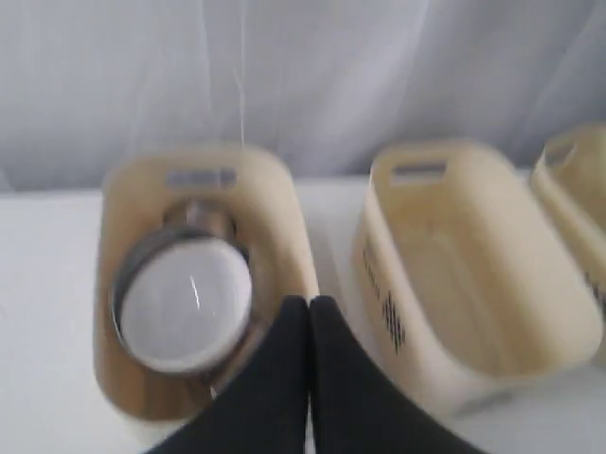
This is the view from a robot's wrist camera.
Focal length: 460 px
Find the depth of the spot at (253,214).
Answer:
~0.552 metres
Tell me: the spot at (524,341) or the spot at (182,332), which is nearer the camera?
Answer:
the spot at (182,332)
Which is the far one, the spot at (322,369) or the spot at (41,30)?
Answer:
the spot at (41,30)
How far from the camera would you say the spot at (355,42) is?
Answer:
~0.572 metres
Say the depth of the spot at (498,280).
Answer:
~0.560 metres
